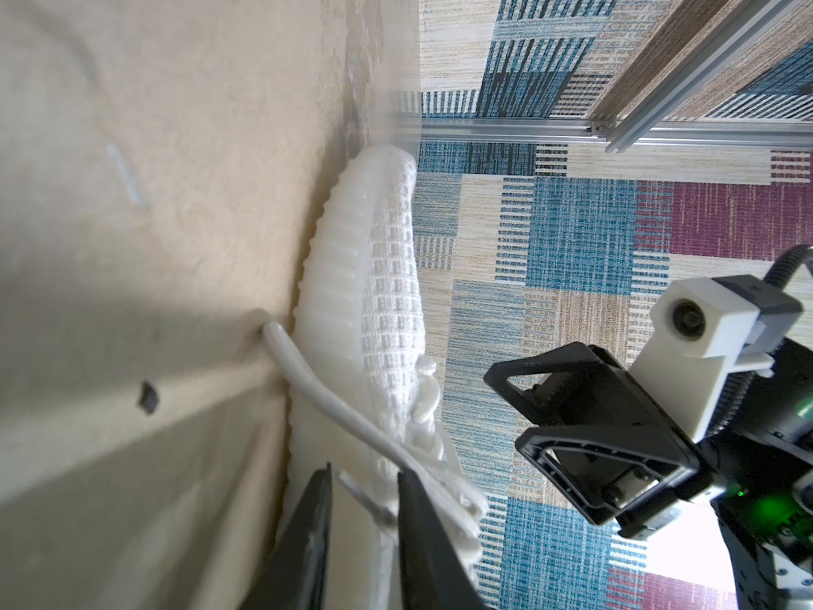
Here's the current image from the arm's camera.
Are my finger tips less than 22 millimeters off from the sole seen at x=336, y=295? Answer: No.
